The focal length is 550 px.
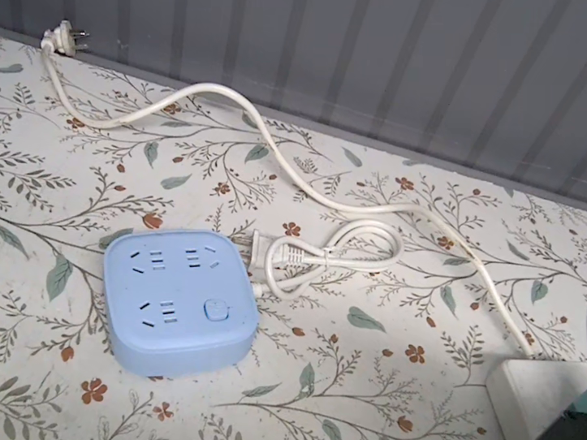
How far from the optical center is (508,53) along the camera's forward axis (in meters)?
0.57

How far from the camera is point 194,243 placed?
0.39m

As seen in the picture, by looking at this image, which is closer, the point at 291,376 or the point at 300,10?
the point at 291,376

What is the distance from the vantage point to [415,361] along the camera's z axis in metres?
0.41

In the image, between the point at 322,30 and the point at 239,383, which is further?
the point at 322,30

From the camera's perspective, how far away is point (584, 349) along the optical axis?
18.39 inches

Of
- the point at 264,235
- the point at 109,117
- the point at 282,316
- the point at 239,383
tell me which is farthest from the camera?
the point at 109,117

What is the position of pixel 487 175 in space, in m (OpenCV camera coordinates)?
(0.204, -0.038, 0.609)

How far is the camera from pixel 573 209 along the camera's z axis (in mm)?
607

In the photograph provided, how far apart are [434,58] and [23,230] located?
413mm

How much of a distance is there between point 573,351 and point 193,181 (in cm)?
35.0

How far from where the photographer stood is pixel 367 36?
1.890ft

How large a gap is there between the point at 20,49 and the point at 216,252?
0.32m

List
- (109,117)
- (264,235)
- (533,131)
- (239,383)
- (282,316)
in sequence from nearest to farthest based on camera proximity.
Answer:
(239,383)
(282,316)
(264,235)
(109,117)
(533,131)

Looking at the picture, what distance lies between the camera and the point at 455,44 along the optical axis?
0.57 metres

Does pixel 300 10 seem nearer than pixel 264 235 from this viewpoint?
No

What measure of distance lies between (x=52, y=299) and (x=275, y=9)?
0.35 m

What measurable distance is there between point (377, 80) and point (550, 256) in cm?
23.8

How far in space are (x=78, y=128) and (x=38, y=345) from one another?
0.22 metres

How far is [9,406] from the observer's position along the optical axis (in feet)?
1.01

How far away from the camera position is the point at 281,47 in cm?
59.1

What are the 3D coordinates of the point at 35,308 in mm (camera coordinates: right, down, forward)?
(-176, 57, 358)

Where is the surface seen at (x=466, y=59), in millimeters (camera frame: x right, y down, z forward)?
(167, -141, 579)
